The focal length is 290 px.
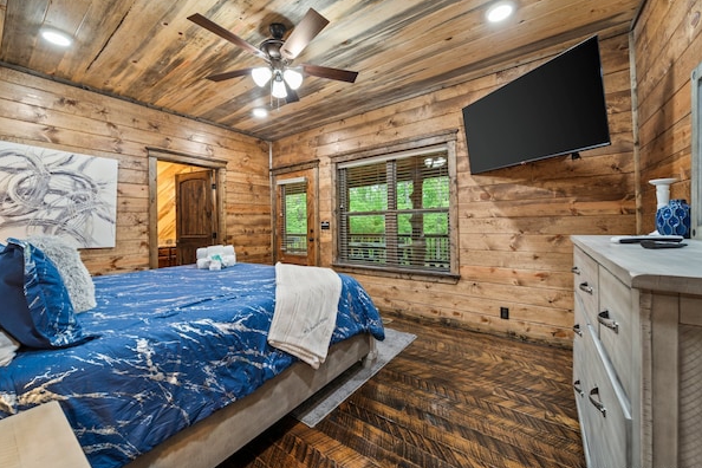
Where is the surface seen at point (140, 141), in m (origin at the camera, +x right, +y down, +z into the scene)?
(-2.57, -1.13, 3.52)

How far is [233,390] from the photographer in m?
1.34

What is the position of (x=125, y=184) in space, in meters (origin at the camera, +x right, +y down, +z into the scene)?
(-2.66, -0.58, 3.40)

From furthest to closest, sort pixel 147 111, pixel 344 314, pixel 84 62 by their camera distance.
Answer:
pixel 147 111 → pixel 84 62 → pixel 344 314

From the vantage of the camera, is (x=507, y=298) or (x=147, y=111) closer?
(x=507, y=298)

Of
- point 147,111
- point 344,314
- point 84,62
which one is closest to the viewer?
point 344,314

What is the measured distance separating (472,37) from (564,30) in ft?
2.42

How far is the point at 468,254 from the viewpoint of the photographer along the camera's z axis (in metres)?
3.24

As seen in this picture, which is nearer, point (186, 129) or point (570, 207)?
point (570, 207)

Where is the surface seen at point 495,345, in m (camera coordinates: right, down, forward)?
(1.39, 1.07, 2.81)

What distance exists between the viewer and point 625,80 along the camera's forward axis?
8.12ft

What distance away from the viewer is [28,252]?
3.47 ft

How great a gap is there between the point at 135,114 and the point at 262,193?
1989mm

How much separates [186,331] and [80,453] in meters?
0.67

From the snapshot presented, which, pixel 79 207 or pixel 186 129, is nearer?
pixel 79 207

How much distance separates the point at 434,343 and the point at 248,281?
1882mm

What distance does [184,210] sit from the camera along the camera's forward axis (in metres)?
4.71

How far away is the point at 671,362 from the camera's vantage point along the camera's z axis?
0.59 metres

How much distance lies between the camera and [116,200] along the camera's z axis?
331 cm

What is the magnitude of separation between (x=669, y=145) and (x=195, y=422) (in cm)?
302

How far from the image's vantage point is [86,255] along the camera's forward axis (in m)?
3.12

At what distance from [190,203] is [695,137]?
5271 millimetres

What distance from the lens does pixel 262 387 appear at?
4.98 ft
